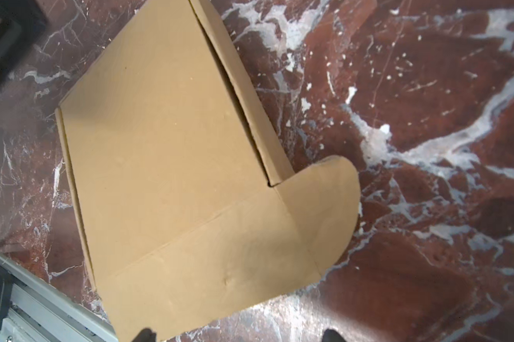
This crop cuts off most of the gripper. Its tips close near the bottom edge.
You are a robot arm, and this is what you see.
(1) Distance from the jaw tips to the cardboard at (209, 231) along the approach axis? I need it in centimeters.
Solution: 6 cm
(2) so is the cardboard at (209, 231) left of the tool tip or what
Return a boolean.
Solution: True
